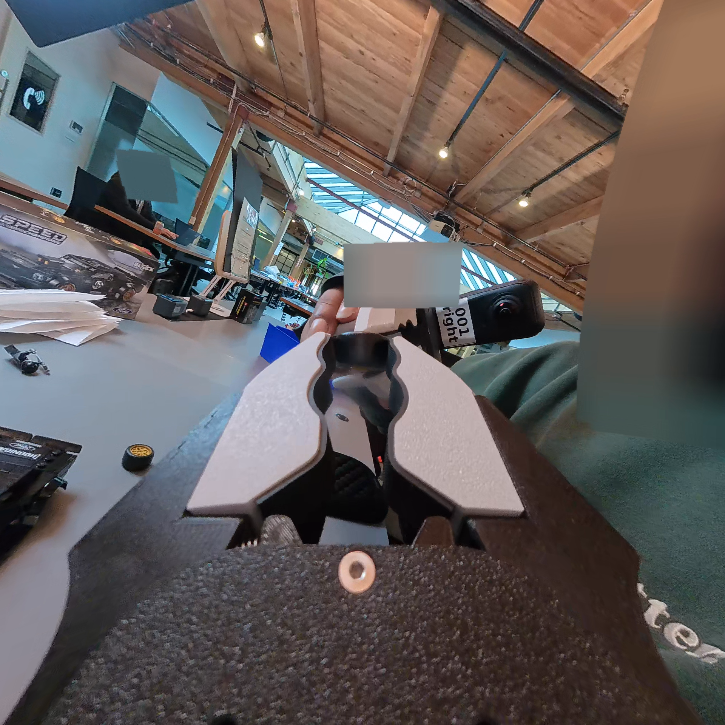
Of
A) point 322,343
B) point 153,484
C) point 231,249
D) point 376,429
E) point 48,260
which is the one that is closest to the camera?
point 153,484

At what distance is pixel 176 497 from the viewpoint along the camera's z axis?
0.207 ft

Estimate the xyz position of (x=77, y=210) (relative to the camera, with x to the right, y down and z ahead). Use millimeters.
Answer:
(-2734, -1453, 2915)

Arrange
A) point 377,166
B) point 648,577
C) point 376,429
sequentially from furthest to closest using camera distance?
point 377,166 > point 376,429 > point 648,577

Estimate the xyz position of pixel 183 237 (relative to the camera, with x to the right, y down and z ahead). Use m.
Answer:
(-2.003, -1.398, 3.408)

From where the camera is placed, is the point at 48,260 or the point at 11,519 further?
the point at 48,260

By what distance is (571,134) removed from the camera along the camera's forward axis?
2.965 m

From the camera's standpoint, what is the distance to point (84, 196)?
9.550ft

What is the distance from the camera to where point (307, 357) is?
0.110m

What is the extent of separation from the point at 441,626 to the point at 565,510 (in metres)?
0.037

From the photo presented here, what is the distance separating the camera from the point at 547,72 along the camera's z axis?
6.971ft

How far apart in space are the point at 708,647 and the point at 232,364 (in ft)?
2.429

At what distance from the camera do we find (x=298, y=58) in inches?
147.68

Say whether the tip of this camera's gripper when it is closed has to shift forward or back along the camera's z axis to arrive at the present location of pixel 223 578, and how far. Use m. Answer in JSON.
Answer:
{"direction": "back", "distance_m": 0.096}

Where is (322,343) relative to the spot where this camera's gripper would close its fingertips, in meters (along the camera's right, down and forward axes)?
(-0.014, 0.002, -0.025)

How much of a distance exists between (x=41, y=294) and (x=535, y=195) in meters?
5.053

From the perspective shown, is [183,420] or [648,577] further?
[183,420]

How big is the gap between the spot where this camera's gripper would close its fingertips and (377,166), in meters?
5.812

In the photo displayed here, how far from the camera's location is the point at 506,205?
178.94 inches

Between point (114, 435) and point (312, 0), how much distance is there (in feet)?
14.399

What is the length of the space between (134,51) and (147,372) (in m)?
6.720

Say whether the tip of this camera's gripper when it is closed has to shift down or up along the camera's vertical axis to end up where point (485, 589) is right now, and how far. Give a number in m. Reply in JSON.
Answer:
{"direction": "down", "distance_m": 0.045}

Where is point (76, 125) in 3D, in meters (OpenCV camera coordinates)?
(-4.189, -3.481, 4.461)

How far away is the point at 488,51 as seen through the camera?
2.619m

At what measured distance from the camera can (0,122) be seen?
3675 mm

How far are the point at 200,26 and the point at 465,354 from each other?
574.3 cm

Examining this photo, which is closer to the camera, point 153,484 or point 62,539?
point 153,484
